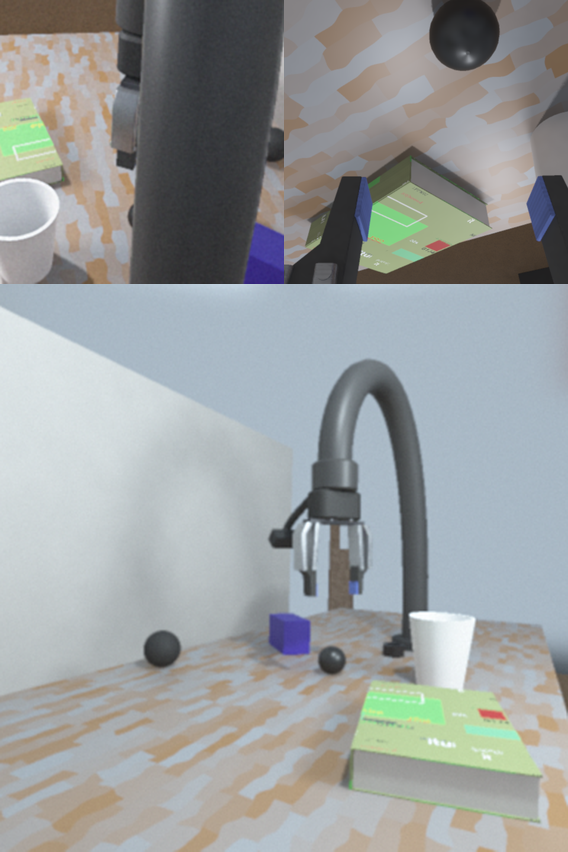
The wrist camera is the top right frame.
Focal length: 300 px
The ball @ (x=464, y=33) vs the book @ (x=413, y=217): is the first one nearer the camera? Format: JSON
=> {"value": true}
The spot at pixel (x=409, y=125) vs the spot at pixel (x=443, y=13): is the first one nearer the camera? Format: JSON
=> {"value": false}
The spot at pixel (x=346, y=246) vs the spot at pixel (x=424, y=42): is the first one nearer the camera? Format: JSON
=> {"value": true}
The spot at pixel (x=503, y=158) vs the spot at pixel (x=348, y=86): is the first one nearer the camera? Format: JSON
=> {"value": false}
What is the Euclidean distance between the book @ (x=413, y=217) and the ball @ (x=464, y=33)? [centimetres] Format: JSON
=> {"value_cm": 21.3}
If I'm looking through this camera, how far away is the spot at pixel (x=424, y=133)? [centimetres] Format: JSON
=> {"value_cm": 27.4}
